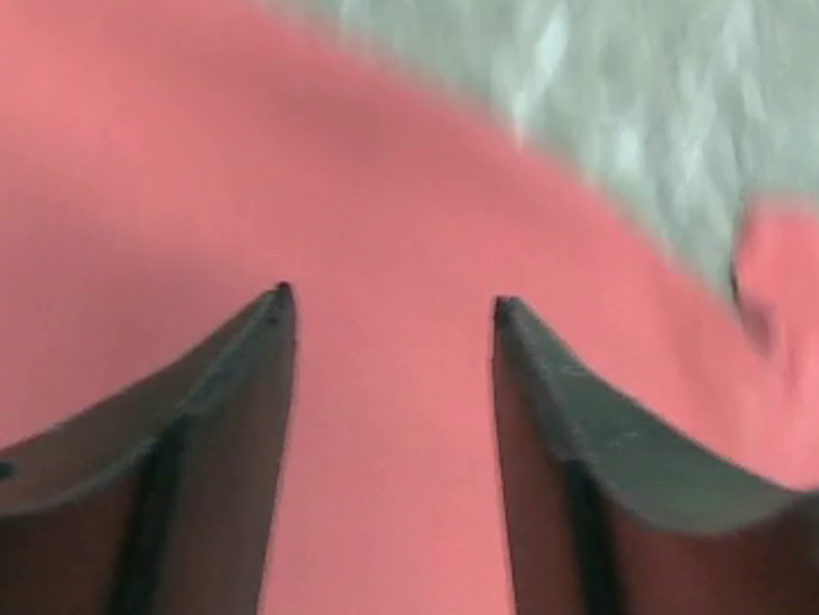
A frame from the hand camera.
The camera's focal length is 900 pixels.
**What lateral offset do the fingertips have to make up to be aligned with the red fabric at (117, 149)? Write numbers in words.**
left by ninety-five millimetres

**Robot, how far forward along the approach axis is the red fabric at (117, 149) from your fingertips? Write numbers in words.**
one hundred fourteen millimetres

